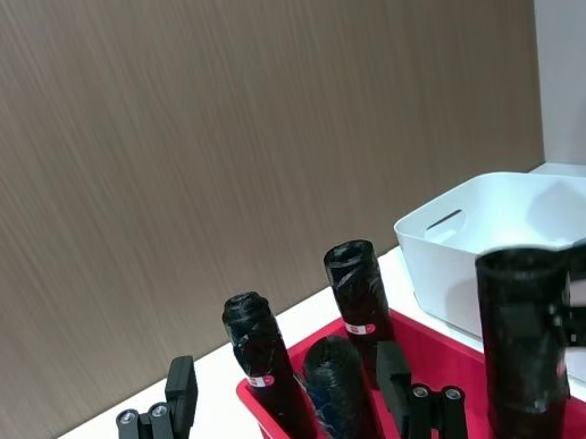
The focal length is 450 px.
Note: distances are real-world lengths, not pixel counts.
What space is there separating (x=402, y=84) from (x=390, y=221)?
21.3 cm

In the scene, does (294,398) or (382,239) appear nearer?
(294,398)

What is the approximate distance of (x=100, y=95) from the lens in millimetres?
482

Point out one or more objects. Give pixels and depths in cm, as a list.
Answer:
- white box [470,235]: 61.8 cm

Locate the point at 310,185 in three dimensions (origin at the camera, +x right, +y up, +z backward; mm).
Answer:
(24, 48, -640)

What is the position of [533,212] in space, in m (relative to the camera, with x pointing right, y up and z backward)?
(0.308, 0.009, -0.589)

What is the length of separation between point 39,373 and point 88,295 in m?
0.106

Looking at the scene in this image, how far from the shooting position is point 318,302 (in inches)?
25.88

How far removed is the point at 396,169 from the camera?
71.5cm

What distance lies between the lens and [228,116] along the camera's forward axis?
0.560 m

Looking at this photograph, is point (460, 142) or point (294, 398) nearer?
point (294, 398)

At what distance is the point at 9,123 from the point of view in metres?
0.443

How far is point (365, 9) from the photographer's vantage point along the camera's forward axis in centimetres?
63.1

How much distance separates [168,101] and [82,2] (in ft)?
0.438

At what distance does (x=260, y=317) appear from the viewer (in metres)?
0.370

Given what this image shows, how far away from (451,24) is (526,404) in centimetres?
61.0

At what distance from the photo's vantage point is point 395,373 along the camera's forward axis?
16.5 centimetres

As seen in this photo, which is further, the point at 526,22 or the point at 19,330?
the point at 526,22
